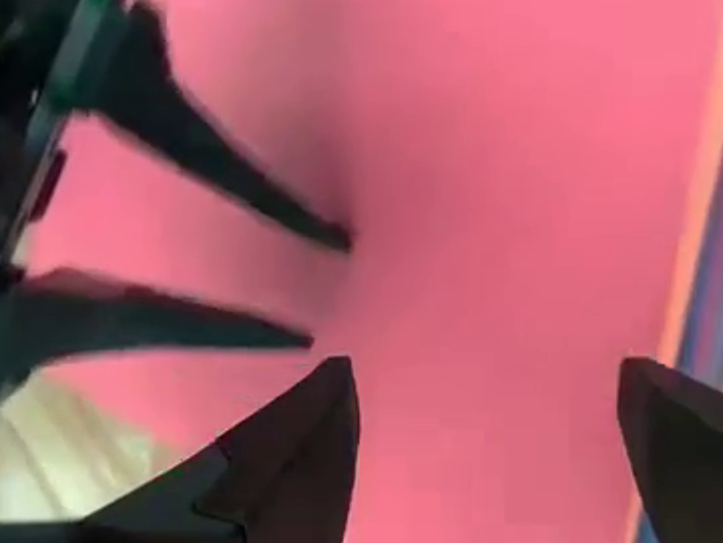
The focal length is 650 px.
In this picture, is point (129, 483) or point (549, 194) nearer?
point (549, 194)

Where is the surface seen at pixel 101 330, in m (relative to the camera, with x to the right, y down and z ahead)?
(-0.065, 0.015, 0.174)

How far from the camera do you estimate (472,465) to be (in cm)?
16.2

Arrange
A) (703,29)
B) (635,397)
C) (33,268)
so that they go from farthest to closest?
(33,268) → (703,29) → (635,397)

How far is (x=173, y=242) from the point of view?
26.5 cm

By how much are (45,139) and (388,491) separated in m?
0.126

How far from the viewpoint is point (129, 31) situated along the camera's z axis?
0.161m

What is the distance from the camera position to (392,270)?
0.181m

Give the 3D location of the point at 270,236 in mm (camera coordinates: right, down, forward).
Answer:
(-29, -12, 221)

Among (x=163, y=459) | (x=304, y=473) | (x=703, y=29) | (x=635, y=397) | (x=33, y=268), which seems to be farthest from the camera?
(x=33, y=268)

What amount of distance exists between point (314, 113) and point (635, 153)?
0.347 ft

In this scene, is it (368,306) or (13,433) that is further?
(13,433)

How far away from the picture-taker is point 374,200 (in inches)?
7.36

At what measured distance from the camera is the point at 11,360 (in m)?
0.164

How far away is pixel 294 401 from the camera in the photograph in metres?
0.087

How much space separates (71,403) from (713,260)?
11.78 inches

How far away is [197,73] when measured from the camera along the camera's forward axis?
0.835 ft

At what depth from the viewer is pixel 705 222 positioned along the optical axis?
0.123m

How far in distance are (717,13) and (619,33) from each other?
21mm

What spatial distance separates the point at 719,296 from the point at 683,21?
57 millimetres

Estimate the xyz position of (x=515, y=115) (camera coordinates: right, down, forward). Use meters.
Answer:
(0.038, -0.038, 0.155)

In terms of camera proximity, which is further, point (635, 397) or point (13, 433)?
point (13, 433)
